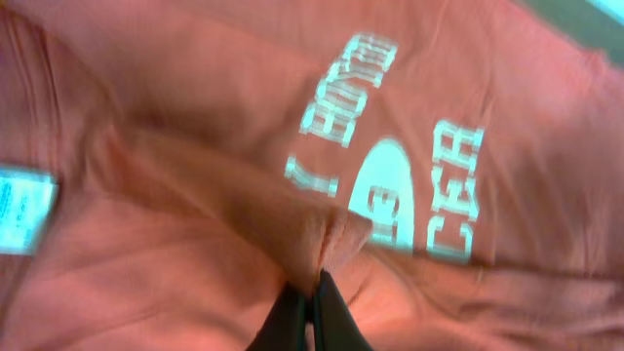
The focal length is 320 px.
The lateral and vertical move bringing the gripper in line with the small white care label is 13.4 cm to the left and 0.4 cm up.
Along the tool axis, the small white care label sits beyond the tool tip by 5.9 cm.
